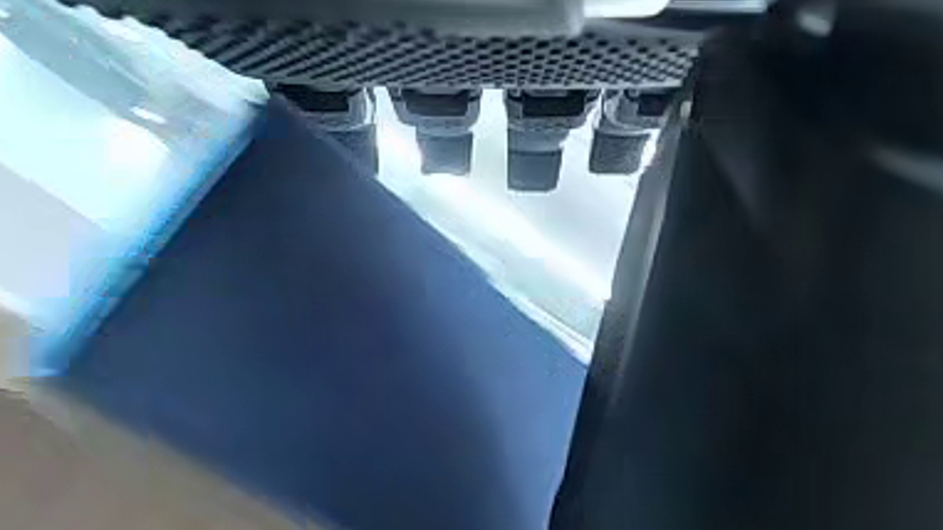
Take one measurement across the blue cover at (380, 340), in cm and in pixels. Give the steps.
Real size: about 4.0 cm
Edge pixels: (290, 512), (437, 232)
Size in pixels = sqrt((437 - 290)^2 + (512 - 232)^2) = 316 px
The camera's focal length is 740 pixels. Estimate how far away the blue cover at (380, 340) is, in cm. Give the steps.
Depth = focal length * real size / size in pixels = 740 * 4.0 / 316 = 9.4 cm
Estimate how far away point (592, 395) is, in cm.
7.2
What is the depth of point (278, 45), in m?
0.072
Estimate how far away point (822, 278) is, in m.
0.046
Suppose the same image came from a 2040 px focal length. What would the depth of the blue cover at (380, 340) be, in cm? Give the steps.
Depth = focal length * real size / size in pixels = 2040 * 4.0 / 316 = 25.8 cm
